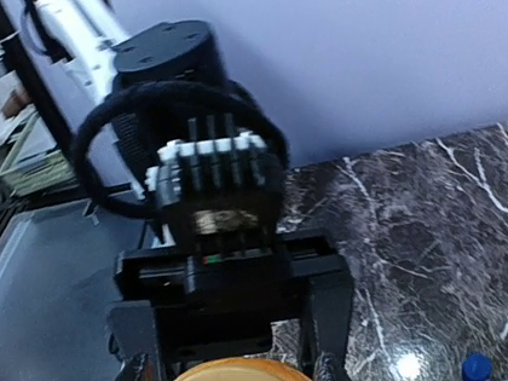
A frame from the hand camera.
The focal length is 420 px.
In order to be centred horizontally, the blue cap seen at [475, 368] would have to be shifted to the left.
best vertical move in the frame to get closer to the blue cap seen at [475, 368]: down
